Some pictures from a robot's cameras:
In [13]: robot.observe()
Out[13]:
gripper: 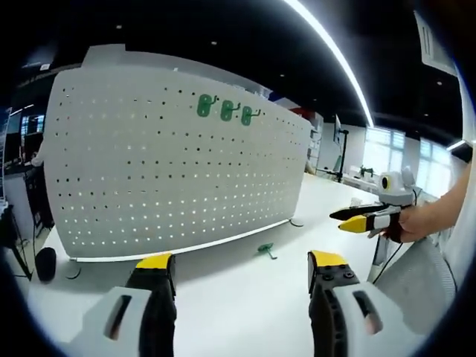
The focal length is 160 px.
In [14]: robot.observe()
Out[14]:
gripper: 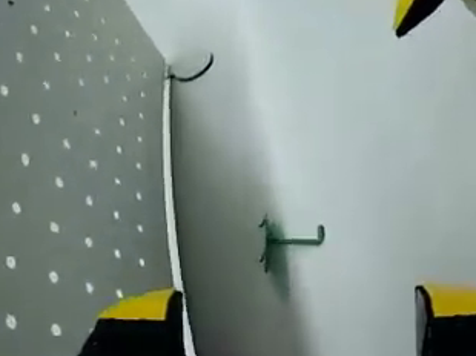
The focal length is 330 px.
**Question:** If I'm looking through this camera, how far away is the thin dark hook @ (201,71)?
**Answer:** roughly 34.9 cm

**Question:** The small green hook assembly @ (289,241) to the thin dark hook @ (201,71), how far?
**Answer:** roughly 21.5 cm

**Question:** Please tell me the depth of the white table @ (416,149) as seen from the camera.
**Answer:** roughly 22.7 cm

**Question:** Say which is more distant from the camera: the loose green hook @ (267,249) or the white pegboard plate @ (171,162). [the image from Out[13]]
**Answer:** the loose green hook

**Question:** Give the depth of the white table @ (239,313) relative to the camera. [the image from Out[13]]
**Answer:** roughly 19.2 cm

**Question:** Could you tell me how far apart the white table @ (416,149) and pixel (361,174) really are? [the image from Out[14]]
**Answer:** roughly 5.0 cm

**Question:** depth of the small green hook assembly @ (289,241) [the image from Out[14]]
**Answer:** roughly 23.6 cm

